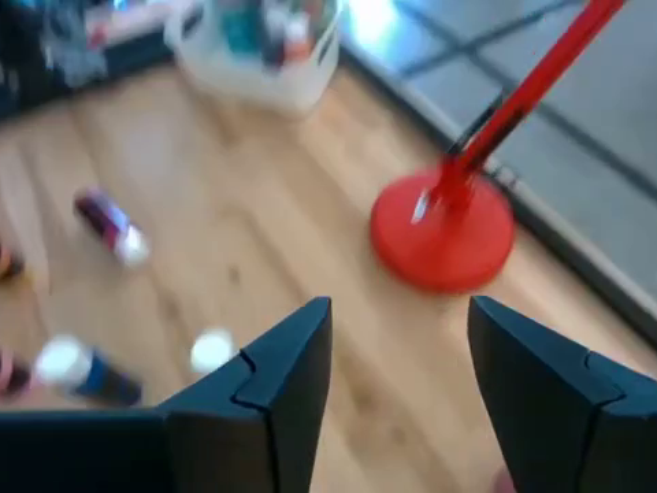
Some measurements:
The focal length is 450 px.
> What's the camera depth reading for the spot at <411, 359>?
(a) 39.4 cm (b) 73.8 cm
(a) 39.4 cm
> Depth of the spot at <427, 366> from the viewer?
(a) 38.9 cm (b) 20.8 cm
(a) 38.9 cm
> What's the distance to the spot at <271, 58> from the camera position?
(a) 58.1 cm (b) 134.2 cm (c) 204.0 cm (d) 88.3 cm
(a) 58.1 cm
